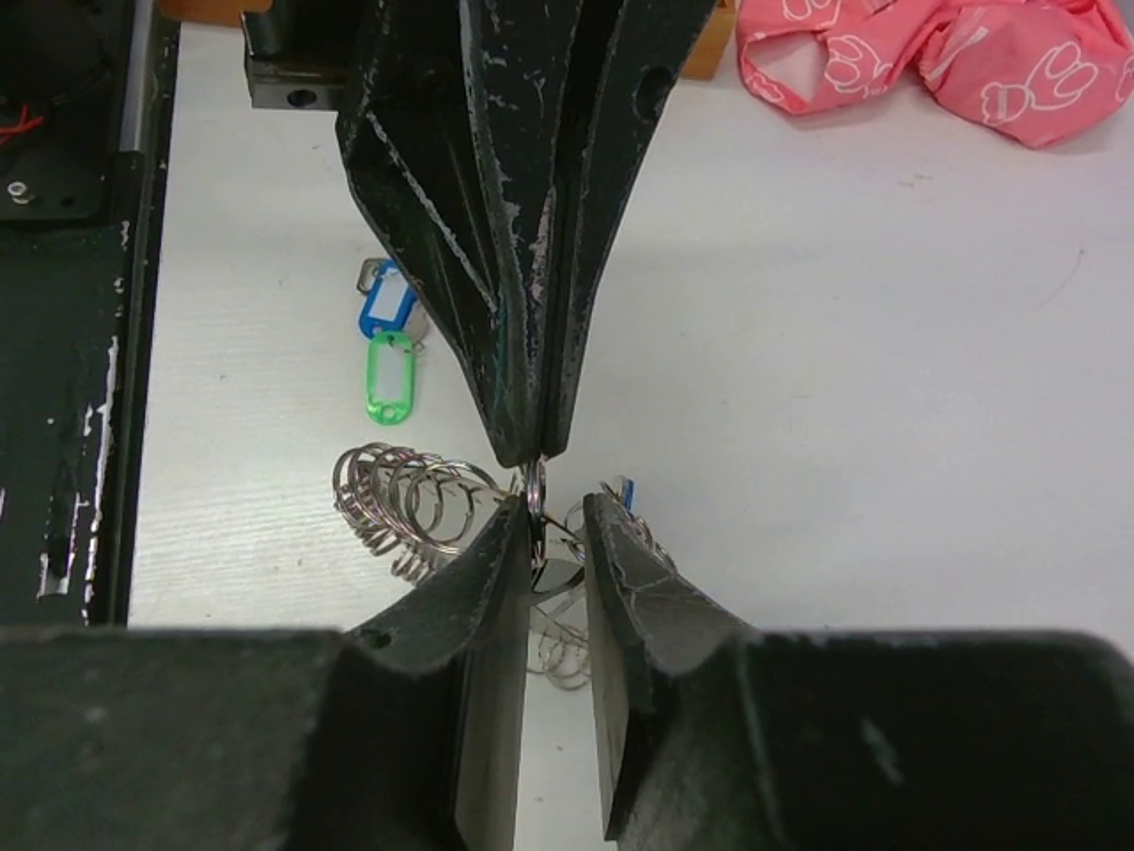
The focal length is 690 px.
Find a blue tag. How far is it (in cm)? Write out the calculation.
Location: (392, 300)
Edges: (367, 294), (410, 310)
Apparent size = sqrt((410 - 367)^2 + (310 - 294)^2) = 46 px
True size: about 2.4 cm
Distance from the camera = focal length * true size / apparent size = 690 * 2.4 / 46 = 36.0 cm
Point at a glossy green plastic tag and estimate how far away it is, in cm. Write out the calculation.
Location: (392, 364)
Edges: (390, 332), (390, 424)
Apparent size = 424 - 332 = 92 px
True size: about 4.7 cm
Distance from the camera = focal length * true size / apparent size = 690 * 4.7 / 92 = 35.2 cm
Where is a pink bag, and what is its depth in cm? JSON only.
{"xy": [1030, 70], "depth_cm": 43.9}
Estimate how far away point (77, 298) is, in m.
0.33
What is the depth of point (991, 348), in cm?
40.1
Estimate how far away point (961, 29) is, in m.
0.43
